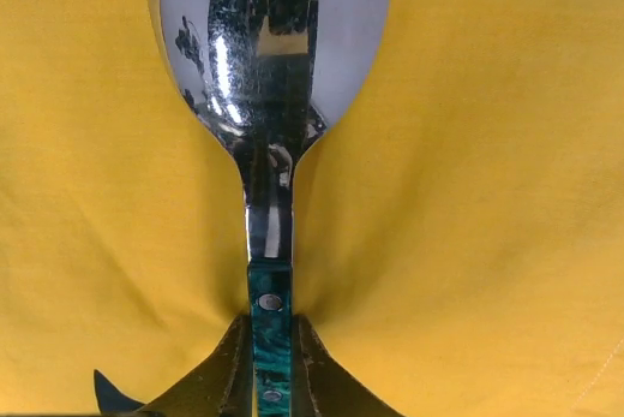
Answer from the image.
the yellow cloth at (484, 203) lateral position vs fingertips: Right: 5 centimetres.
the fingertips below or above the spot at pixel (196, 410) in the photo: Above.
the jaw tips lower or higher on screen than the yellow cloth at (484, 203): Lower.
